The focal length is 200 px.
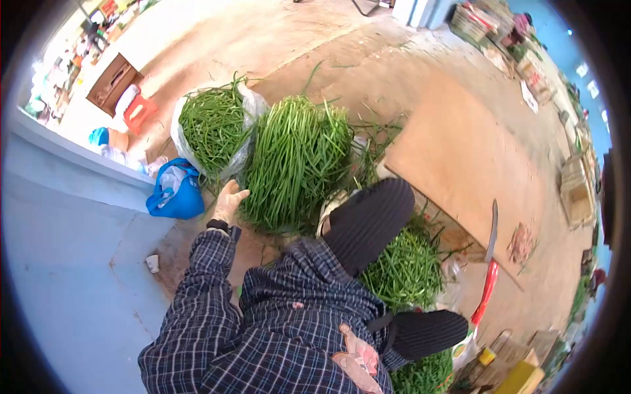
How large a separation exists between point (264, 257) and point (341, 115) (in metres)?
0.70

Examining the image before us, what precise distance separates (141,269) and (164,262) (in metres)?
0.23

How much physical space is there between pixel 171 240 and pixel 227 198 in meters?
0.70

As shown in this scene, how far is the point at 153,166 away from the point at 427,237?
1.45 m

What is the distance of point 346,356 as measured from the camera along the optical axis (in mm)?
196

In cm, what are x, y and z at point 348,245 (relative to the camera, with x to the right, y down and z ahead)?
(10.8, 13.1, 54.7)

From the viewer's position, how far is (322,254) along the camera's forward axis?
420 millimetres

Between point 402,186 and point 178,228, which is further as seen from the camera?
point 178,228

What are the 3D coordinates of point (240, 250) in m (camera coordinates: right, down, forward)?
(-0.342, 0.250, 0.925)

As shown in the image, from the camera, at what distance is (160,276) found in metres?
0.83

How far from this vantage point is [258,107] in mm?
873

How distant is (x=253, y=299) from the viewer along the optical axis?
408 mm

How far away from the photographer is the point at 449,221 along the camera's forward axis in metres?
0.61

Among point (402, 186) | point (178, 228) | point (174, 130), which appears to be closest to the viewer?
point (402, 186)

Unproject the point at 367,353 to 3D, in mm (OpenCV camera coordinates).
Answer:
(86, 229, 224)

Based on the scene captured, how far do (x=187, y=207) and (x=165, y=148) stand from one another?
1.747 ft

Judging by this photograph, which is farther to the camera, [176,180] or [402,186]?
[176,180]

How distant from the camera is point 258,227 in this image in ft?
2.90

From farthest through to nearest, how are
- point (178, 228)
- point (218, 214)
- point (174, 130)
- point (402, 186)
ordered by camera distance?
point (178, 228) → point (174, 130) → point (402, 186) → point (218, 214)

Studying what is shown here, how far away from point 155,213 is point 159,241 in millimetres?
251

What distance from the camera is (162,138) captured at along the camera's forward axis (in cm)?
100.3

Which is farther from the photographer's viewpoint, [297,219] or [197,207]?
[197,207]

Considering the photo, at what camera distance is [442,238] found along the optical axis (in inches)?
25.98
